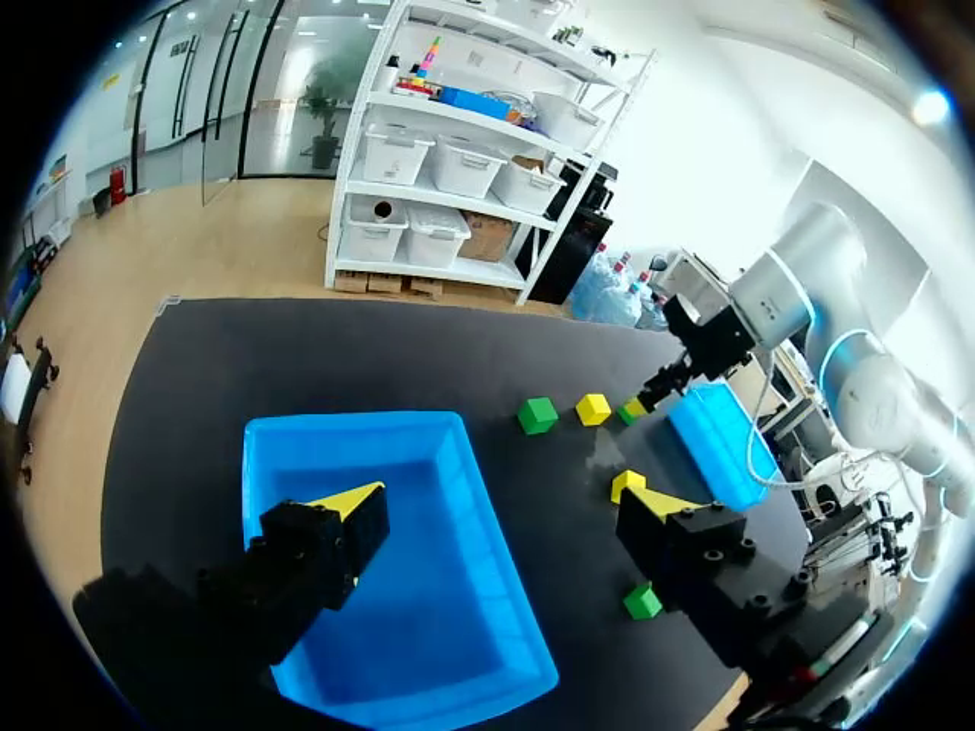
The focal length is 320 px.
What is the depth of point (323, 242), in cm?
162.9
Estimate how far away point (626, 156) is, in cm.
196.3
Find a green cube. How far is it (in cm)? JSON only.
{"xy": [537, 418], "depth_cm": 34.4}
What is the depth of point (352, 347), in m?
0.341
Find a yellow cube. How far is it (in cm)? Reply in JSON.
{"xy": [594, 410], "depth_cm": 39.0}
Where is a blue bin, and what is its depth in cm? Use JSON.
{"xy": [431, 593], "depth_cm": 21.0}
